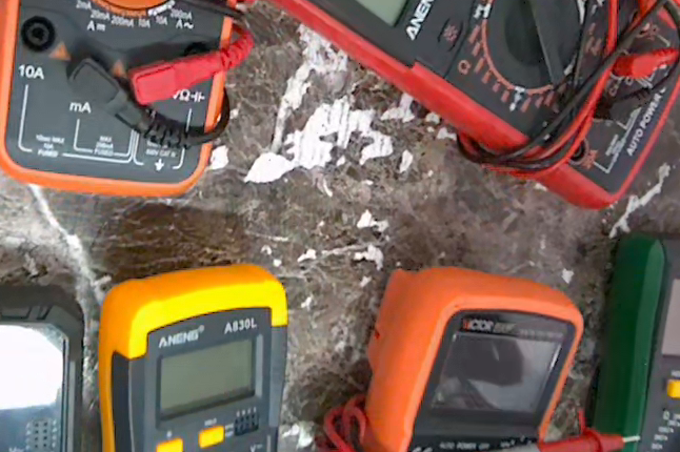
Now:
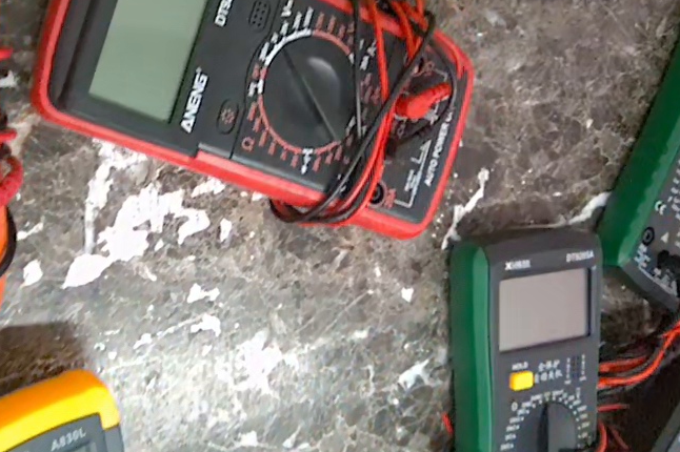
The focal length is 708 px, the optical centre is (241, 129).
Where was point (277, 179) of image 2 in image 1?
[484, 111]
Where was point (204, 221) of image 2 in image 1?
[388, 147]
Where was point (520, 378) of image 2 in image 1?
[677, 387]
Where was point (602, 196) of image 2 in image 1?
out of view
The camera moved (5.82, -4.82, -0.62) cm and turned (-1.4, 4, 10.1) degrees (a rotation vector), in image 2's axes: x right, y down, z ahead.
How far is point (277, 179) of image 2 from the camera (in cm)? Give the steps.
Same point in image 1: (484, 111)
Lens distortion: small
With the camera's turn undone = (484, 111) rotated by (1.4, -4, -10.1) degrees = (422, 57)
Disparity in x = 422 - 277 = 145 px
Pixels from centre = 422 - 241 = 181 px
Depth = (focal length * move right - pixels from centre * move ahead) / disparity = (708 * 5.82 - 181 * (-0.62)) / 145 = (4120.56 - (-112.22)) / 145 = 4232.78 / 145 = 29.2 cm
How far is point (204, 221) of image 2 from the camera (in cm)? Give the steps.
Same point in image 1: (388, 147)
Lens distortion: small
With the camera's turn undone = (388, 147) rotated by (1.4, -4, -10.1) degrees = (337, 108)
Disparity in x = 337 - 204 = 133 px
Pixels from centre = 337 - 241 = 96 px
Depth = (focal length * move right - pixels from centre * move ahead) / disparity = (708 * 5.82 - 96 * (-0.62)) / 133 = (4120.56 - (-59.52)) / 133 = 4180.08 / 133 = 31.4 cm
